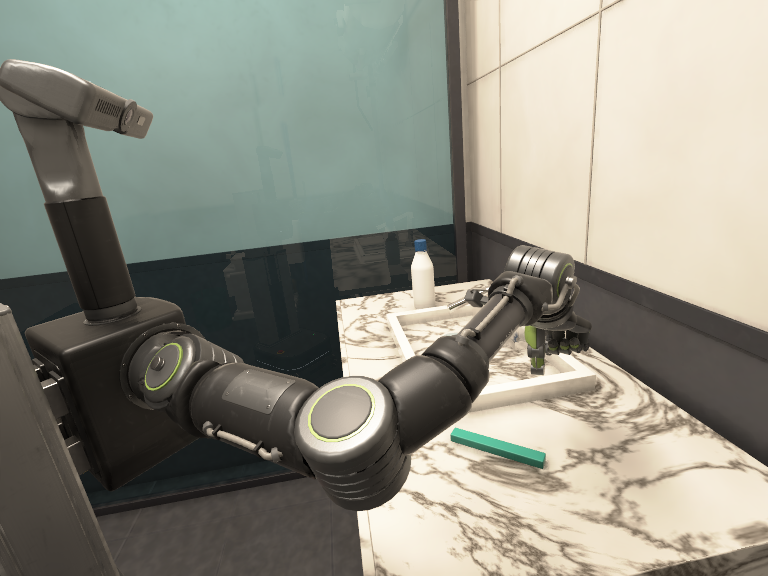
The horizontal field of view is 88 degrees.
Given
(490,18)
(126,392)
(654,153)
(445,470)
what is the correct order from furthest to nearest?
(490,18) → (654,153) → (445,470) → (126,392)

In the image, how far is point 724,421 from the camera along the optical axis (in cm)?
65.7

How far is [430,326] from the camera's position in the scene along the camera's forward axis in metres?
1.143

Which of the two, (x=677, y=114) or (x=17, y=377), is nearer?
(x=17, y=377)

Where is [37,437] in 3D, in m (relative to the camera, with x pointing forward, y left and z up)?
(0.410, 0.357, -0.154)

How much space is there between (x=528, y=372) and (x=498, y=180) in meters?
0.767

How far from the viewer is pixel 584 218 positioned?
0.945m

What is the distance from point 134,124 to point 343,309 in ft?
2.907

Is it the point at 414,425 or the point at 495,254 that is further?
the point at 495,254

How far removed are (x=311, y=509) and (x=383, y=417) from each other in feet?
5.007

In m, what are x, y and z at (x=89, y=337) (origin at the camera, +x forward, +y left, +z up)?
(0.483, 0.358, -0.060)

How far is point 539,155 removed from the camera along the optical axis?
1101 millimetres

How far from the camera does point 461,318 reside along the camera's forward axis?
117.6cm

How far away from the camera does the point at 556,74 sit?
97.6 centimetres

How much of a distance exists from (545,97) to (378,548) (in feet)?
3.515

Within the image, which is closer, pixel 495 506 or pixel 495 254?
pixel 495 506

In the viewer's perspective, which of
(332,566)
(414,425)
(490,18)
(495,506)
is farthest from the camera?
(332,566)

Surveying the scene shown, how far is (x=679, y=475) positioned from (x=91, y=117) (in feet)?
2.838

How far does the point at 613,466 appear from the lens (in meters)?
0.594

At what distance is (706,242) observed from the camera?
64.5 cm

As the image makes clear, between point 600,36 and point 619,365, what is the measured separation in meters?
0.699

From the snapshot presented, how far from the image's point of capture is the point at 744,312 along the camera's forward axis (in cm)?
59.9

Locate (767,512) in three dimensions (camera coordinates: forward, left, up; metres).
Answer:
(0.500, -0.483, -0.283)
